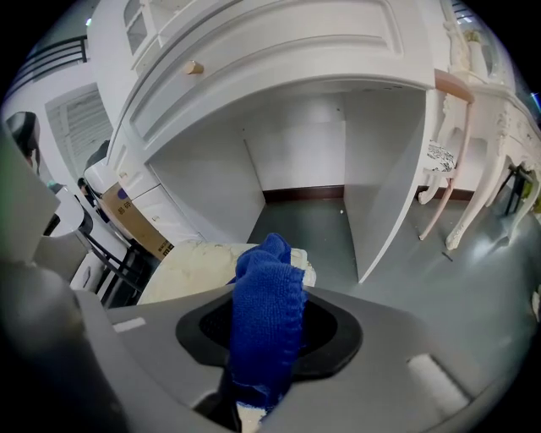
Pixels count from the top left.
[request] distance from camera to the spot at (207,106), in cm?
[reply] I'd say 14.1 centimetres.
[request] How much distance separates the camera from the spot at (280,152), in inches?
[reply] About 29.1 inches.
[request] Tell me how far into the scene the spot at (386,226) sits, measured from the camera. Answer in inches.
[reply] Roughly 9.9 inches from the viewpoint.
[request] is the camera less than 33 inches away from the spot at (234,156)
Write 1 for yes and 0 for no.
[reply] 1
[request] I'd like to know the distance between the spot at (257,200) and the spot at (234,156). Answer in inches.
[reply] ~13.7 inches
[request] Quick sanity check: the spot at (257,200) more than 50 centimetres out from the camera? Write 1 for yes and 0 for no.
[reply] 1
